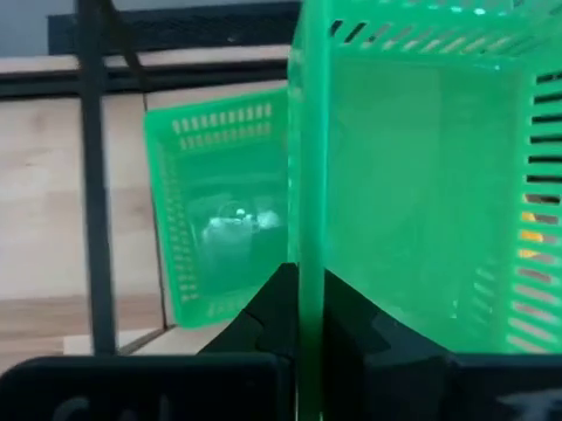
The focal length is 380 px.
Is the point at 225,205 or the point at 313,319 the nearer one?
The point at 313,319
